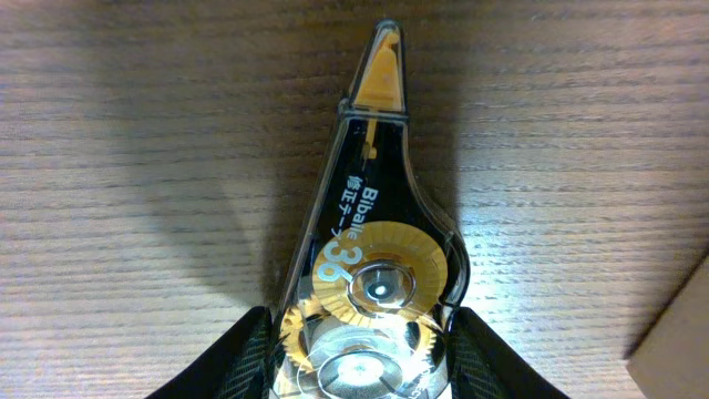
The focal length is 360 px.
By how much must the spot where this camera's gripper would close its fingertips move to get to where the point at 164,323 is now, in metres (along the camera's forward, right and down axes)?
(0.005, -0.053, 0.001)

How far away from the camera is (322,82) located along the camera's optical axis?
68 mm

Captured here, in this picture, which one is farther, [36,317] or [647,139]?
[36,317]

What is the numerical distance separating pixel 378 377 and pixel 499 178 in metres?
0.05

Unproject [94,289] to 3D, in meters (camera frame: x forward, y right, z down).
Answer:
(0.093, -0.069, 0.023)

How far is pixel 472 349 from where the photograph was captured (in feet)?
0.23

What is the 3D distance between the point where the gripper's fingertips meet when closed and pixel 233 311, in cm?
3.4

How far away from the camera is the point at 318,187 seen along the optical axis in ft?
0.24

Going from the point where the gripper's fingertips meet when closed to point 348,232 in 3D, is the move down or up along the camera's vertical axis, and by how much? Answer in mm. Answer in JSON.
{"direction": "up", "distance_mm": 28}

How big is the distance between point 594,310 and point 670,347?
23 mm

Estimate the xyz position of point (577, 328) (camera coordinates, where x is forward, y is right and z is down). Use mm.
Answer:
(107, 66, 39)

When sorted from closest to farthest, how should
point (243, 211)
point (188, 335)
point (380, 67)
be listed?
point (380, 67) → point (243, 211) → point (188, 335)

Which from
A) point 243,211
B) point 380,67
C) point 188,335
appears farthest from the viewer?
point 188,335

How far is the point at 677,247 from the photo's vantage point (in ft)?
0.30

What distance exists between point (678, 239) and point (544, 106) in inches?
2.22

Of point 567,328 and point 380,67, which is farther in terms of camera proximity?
point 567,328

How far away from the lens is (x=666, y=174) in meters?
0.08

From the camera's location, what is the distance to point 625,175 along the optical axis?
8.1cm

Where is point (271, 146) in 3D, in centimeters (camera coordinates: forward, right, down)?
(7.5, -1.8, -1.1)

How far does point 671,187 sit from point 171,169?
11.3 centimetres

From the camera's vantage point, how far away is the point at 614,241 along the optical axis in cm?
9.1

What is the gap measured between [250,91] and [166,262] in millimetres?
50

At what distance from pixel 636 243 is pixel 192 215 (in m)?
0.11

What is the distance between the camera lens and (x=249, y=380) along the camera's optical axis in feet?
0.19

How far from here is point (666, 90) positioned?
7.1 centimetres

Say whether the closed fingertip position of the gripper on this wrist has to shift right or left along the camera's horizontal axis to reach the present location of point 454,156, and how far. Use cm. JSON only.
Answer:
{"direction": "right", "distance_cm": 2.2}

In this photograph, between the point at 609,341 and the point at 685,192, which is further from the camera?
the point at 609,341
